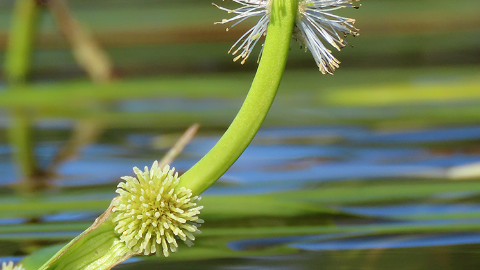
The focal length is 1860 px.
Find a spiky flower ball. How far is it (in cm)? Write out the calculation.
Pixel: (155, 211)
Opposite edges: (133, 168), (177, 248)
Apparent span = √((177 - 133)² + (248 - 168)²) = 91 px
True span ≈ 1.1 cm
Depth = focal length × true span / apparent span = 1860 × 1.1 / 91 = 22.5 cm
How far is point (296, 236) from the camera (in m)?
0.277
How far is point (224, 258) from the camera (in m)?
0.264
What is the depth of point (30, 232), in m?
0.280
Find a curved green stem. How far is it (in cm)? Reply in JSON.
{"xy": [197, 178], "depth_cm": 21.7}
